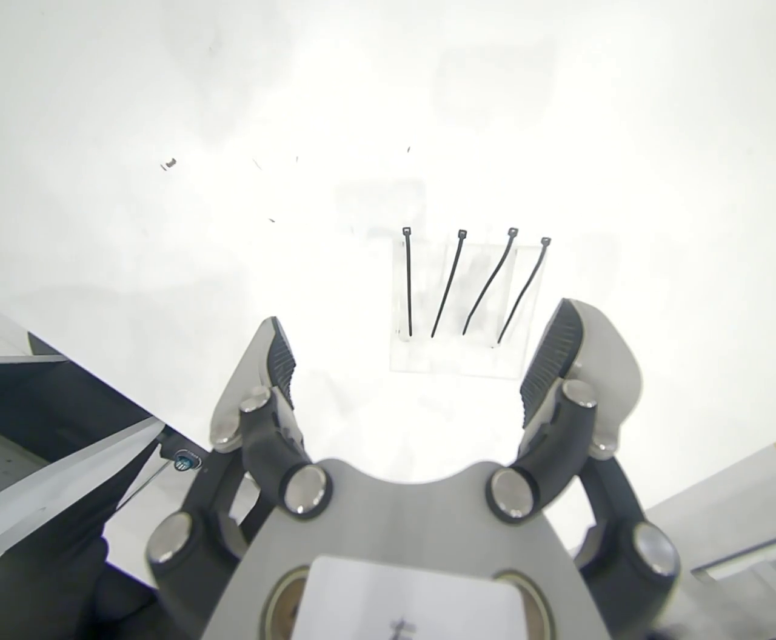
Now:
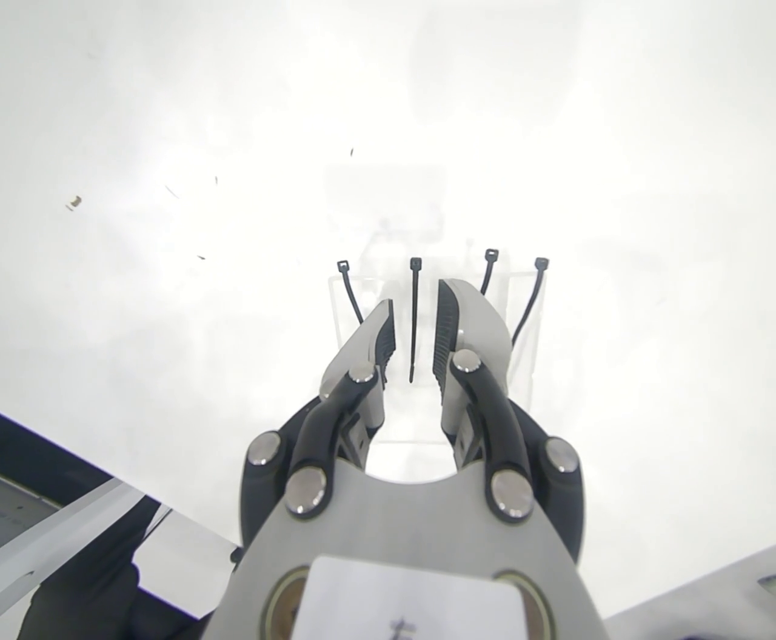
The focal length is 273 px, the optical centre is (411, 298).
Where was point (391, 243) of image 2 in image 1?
[434, 217]
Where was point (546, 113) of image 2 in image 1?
[559, 127]
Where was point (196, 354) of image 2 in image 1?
[253, 299]
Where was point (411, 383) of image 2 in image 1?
[432, 338]
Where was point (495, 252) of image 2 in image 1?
[515, 230]
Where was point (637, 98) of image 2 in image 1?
[622, 124]
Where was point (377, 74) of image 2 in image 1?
[439, 83]
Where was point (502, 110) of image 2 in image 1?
[528, 122]
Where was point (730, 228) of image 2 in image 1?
[677, 224]
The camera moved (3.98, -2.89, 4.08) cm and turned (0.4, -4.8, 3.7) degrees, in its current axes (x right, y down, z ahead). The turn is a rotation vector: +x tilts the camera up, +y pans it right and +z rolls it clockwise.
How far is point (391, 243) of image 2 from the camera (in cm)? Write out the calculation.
Same point in image 1: (434, 217)
Lens distortion: small
With the camera's turn undone = (434, 217) rotated by (-0.4, 4.8, -3.7) degrees = (452, 216)
Disparity in x = 452 - 391 = 61 px
Pixels from centre = 452 - 411 = 41 px
Depth = (focal length * move right - pixels from centre * move ahead) / disparity = (273 * 3.98 - 41 * 4.08) / 61 = (1086.54 - 167.28) / 61 = 919.26 / 61 = 15.1 cm
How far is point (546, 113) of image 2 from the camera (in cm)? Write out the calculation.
Same point in image 1: (559, 127)
Lens distortion: small
With the camera's turn undone = (559, 127) rotated by (-0.4, 4.8, -3.7) degrees = (577, 111)
Disparity in x = 577 - 546 = 31 px
Pixels from centre = 577 - 411 = 166 px
Depth = (focal length * move right - pixels from centre * move ahead) / disparity = (273 * 3.98 - 166 * 4.08) / 31 = (1086.54 - 677.28) / 31 = 409.26 / 31 = 13.2 cm
